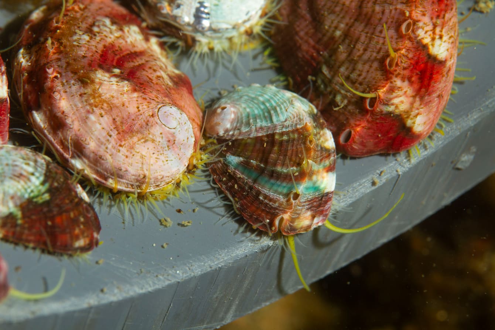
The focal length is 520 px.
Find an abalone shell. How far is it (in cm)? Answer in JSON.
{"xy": [273, 157], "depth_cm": 8.1}
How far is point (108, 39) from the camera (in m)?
0.080
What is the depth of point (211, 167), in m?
0.084
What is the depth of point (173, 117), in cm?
7.6
